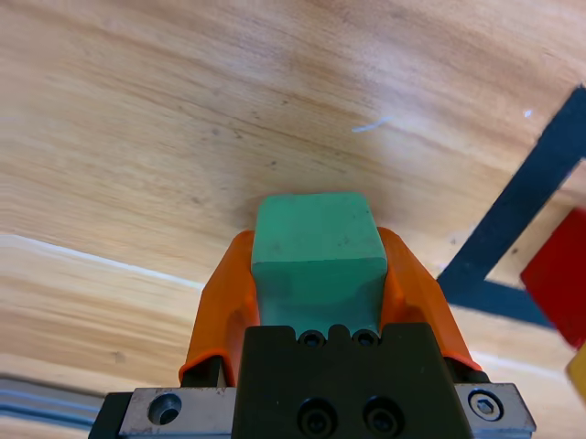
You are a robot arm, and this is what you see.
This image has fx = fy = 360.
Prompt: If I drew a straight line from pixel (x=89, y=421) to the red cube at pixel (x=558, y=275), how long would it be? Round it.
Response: about 0.26 m

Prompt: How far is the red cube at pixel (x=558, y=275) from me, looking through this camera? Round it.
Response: about 0.14 m

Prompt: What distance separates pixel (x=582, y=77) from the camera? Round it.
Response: about 0.12 m

